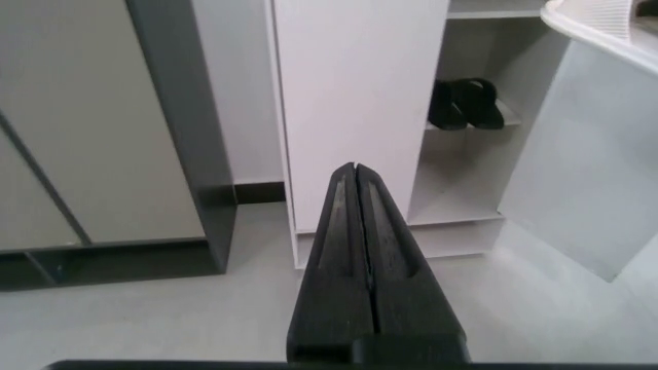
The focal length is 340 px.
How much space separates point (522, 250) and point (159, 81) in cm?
88.3

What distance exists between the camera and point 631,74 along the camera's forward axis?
47.5 cm

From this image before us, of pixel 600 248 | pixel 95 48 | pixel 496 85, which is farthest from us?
pixel 496 85

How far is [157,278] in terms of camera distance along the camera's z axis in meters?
0.790

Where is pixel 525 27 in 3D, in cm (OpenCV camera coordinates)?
(38.1, -30.9, 63.5)

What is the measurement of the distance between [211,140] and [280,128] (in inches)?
10.32

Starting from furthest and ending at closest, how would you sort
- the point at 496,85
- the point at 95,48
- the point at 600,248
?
the point at 496,85 > the point at 600,248 > the point at 95,48

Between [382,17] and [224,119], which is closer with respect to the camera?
[382,17]

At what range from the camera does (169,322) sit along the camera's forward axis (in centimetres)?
72.8

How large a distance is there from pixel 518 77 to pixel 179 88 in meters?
0.636

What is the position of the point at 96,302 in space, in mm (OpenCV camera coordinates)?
(-515, 254, 760)

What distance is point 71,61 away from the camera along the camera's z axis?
45.8cm

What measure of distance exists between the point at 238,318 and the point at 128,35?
565mm

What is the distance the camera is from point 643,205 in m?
0.518

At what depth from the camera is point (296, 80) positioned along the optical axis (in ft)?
1.642

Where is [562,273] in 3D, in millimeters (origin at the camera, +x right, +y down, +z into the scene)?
(576, 203, 812)

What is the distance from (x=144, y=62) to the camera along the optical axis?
46.6 cm

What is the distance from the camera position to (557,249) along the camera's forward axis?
26.15 inches

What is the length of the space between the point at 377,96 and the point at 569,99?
322 mm

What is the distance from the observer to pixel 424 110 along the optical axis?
55.6cm

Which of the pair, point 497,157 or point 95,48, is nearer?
point 95,48

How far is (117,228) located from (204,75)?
1.173 feet

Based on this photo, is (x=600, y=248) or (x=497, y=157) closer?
(x=600, y=248)
